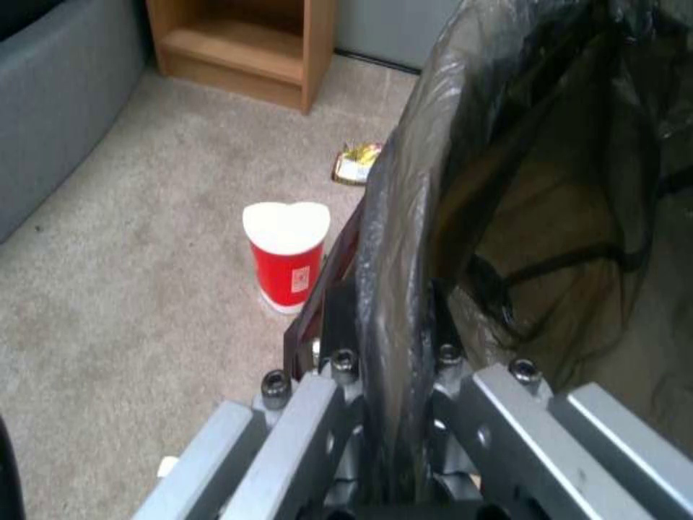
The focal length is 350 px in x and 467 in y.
Seen from the camera, the red noodle cup near (286, 256) lies at a depth of 0.49 metres.
In camera coordinates, pixel (138, 387) has a depth of 0.47 metres.
From the camera's viewpoint, the farther of pixel (142, 63) and pixel (162, 412) is pixel (142, 63).
The estimated depth of pixel (270, 165) from the camera is 0.76 metres.
